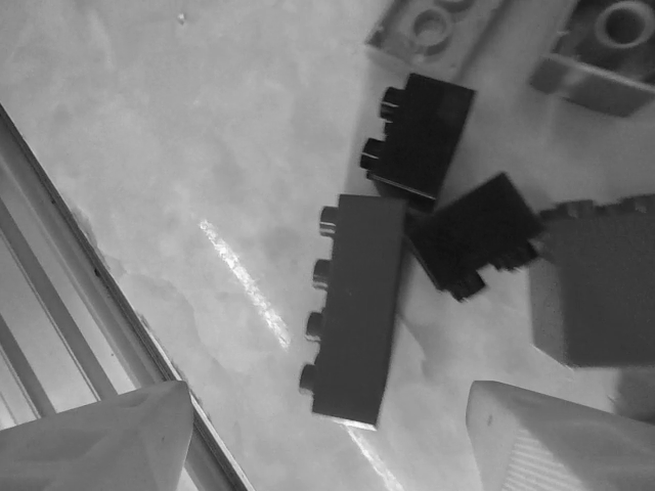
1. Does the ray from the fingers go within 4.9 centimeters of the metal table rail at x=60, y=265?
No
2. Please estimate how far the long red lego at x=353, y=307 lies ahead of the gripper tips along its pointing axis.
Around 2.5 centimeters
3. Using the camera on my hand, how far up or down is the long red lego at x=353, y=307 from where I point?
0.9 centimeters up
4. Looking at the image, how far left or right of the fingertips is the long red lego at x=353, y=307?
0.7 centimeters right
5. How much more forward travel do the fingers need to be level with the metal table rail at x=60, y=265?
Around 8.2 centimeters
